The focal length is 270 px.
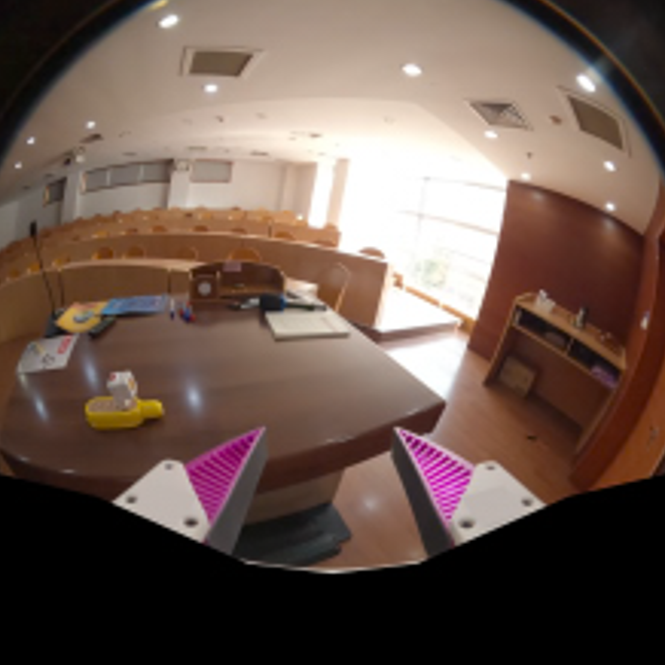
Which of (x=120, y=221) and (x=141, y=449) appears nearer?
(x=141, y=449)

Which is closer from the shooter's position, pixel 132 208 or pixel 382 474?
pixel 382 474

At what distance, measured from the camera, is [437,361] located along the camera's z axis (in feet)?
10.209

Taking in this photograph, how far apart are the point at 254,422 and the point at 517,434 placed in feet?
8.395

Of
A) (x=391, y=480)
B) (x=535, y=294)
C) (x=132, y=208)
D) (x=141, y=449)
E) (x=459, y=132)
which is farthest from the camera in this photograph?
(x=132, y=208)

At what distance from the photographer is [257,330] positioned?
0.834m

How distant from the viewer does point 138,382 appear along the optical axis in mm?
490

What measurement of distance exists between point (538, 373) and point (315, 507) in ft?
10.653

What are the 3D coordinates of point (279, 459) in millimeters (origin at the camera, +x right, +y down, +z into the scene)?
(-92, 218, 418)

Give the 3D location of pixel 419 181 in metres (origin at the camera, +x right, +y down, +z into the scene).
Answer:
(1.760, -3.057, 4.577)

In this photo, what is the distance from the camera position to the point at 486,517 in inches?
2.41

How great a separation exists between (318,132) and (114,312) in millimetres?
3760

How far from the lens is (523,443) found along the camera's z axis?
1840 mm

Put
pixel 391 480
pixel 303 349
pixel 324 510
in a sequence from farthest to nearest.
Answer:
pixel 391 480
pixel 324 510
pixel 303 349

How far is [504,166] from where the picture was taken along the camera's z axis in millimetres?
2177

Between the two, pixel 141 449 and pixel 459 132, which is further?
pixel 459 132

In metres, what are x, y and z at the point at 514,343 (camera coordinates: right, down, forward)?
(2.390, 0.143, 2.923)

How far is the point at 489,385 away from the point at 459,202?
3246 millimetres

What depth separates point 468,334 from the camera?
13.806 feet

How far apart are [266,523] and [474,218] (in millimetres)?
4893

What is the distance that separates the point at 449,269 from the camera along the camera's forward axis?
448.8cm

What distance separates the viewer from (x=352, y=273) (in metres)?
2.992

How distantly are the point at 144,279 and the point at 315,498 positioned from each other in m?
2.277
